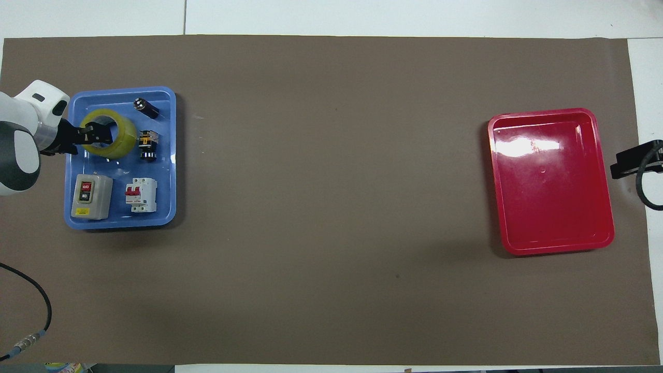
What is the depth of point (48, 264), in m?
0.840
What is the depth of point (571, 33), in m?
0.902
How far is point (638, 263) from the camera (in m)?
0.838
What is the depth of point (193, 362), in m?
0.812
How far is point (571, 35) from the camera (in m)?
0.899
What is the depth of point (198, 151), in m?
0.870
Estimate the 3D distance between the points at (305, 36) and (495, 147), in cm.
54.4
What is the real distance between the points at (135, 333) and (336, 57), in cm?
80.6
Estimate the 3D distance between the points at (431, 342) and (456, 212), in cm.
30.7
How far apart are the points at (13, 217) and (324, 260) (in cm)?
74.9
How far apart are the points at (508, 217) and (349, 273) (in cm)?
39.5
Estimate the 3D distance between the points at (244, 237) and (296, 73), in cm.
42.4
